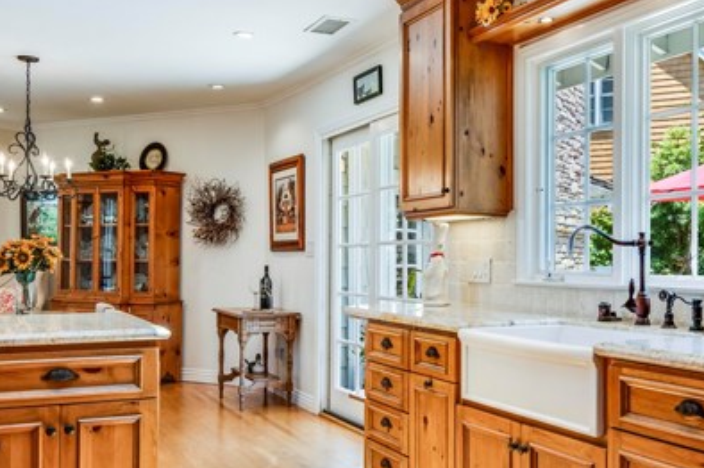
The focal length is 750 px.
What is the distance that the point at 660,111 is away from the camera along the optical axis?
110 inches

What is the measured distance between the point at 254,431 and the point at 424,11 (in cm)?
295

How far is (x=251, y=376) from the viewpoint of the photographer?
6.08 m

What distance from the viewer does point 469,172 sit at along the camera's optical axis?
3.39 metres

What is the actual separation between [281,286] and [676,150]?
164 inches

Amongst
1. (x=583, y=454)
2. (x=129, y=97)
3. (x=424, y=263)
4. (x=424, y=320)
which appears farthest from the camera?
(x=129, y=97)

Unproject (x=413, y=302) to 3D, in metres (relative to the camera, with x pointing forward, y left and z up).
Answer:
(4.47, -0.37, -0.41)

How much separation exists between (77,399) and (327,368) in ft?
10.5

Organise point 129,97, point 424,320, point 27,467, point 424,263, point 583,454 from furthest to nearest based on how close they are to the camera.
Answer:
point 129,97, point 424,263, point 424,320, point 27,467, point 583,454

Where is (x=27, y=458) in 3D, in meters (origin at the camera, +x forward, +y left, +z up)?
(2.45, 1.02, -0.71)

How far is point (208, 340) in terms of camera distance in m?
7.01

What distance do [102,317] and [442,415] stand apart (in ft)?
4.73

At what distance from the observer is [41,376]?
2473 mm

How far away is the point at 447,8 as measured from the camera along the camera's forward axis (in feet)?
11.2

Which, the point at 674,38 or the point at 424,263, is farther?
the point at 424,263

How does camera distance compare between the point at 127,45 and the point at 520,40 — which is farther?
the point at 127,45

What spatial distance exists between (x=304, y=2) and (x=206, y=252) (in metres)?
3.46

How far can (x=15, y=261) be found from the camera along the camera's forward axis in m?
3.88

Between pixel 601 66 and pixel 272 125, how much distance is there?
396 centimetres

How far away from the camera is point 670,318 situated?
8.01 feet

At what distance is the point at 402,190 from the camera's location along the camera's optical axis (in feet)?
12.4

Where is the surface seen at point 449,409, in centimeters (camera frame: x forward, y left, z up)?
(276, -37, -66)

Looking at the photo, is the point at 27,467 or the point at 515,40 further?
the point at 515,40
